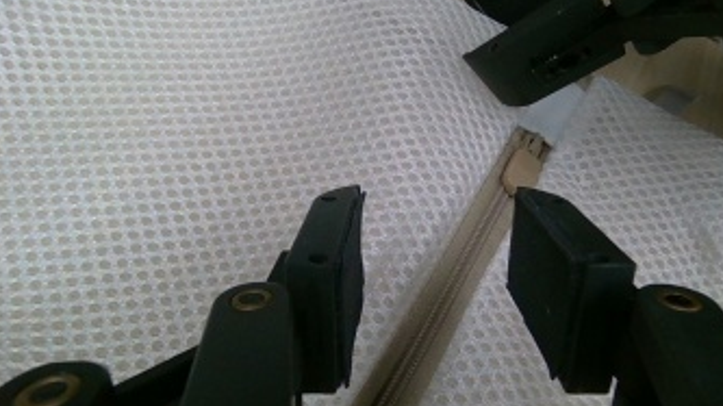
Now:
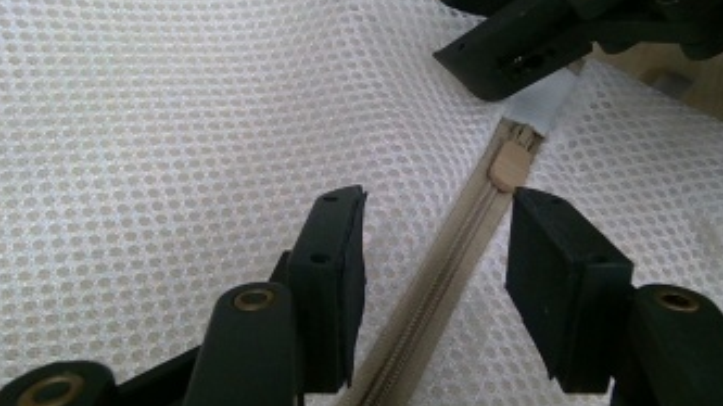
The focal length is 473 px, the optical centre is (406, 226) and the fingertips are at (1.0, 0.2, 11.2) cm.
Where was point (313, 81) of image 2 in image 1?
[336, 83]
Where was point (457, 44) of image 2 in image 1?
[489, 44]
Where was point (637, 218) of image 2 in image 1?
[638, 224]
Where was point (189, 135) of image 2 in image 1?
[205, 139]
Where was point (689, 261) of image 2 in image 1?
[687, 266]
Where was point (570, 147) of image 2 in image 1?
[576, 158]
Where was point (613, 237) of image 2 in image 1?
[615, 241]
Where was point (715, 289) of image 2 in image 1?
[711, 293]
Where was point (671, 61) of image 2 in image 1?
[675, 79]
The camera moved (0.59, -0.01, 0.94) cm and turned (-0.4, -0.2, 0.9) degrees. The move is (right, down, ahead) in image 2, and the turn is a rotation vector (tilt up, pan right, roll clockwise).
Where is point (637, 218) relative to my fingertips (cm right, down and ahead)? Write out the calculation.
Same point in image 1: (638, 224)
Lens distortion: small
With the camera's turn undone = (638, 224) rotated by (0.4, 0.2, -0.9) degrees = (640, 217)
Parallax in x = 640 - 637 = 3 px, too small to triangulate
Depth ≈ 13.9 cm
Right of the camera = (x - centre x) * depth / focal length = (637 - 406) * 13.9 / 473 = 6.8 cm
Down from the camera = (y - centre y) * depth / focal length = (218 - 226) * 13.9 / 473 = -0.2 cm
From the fingertips = (right, down, depth) - fingertips = (6.8, -0.2, 13.9) - (1.0, 0.2, 11.2) = (5.8, -0.4, 2.7) cm
Would the fingertips close on that exact spot? no
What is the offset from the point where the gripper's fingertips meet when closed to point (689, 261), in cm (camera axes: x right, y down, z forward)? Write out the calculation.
Same point in image 1: (687, 266)
Lens distortion: small
With the camera's turn undone = (687, 266) rotated by (0.4, 0.2, -0.9) degrees = (690, 258)
Parallax in y = 258 - 261 = -3 px, too small to triangulate
Depth ≈ 13.6 cm
Right of the camera = (x - centre x) * depth / focal length = (689 - 406) * 13.6 / 473 = 8.1 cm
Down from the camera = (y - centre y) * depth / focal length = (261 - 226) * 13.6 / 473 = 1.0 cm
From the fingertips = (right, down, depth) - fingertips = (8.1, 1.0, 13.6) - (1.0, 0.2, 11.2) = (7.1, 0.8, 2.4) cm
Would the fingertips close on that exact spot? no
